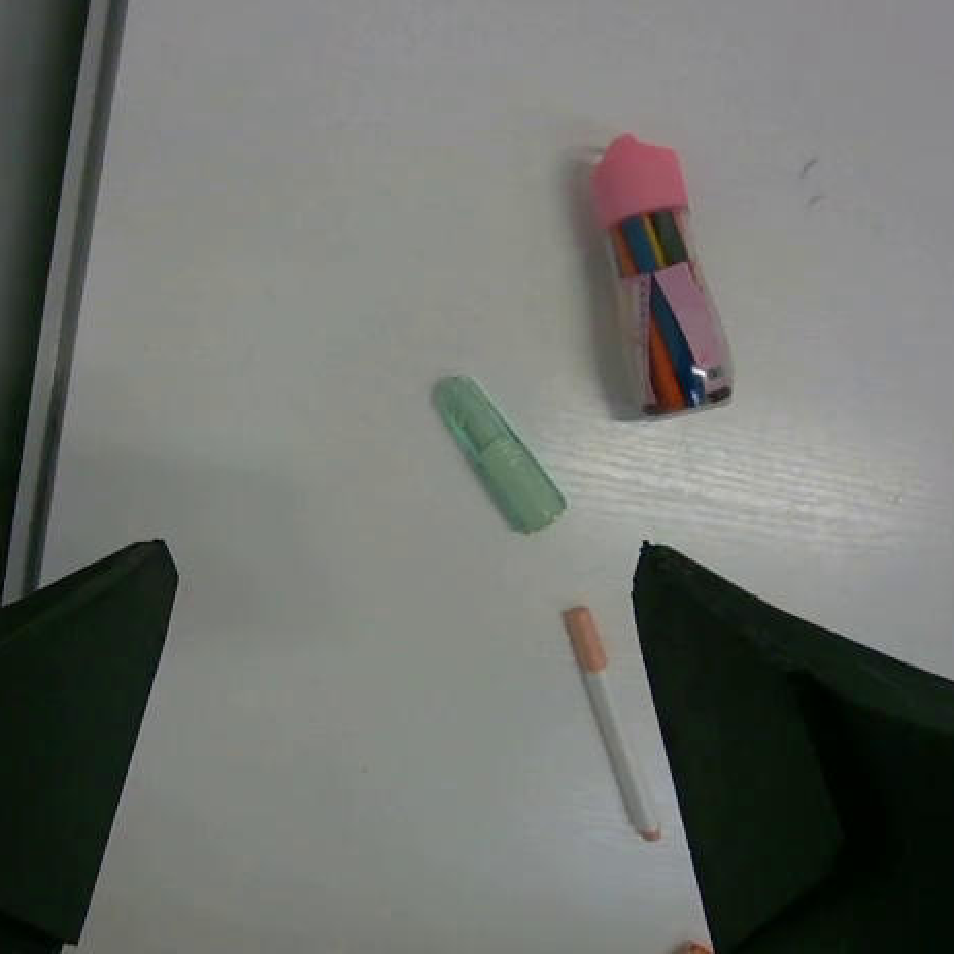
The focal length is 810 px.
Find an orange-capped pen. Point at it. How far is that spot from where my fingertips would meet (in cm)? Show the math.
Where the fingertips would meet: pixel (395, 561), depth ≈ 14.9 cm
Orange-capped pen: pixel (610, 718), depth ≈ 40.6 cm
Forward = object depth − fingertip depth = 40.6 − 14.9 = 25.7 cm
Right of the fingertips ≈ 9.7 cm
Down from the fingertips ≈ 11.1 cm
Distance = √(forward² + right² + down²) = √(25.7² + 9.7² + 11.1²) = 29.6 cm
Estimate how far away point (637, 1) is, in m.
0.404
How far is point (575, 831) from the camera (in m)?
0.407
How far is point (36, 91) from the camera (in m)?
0.448
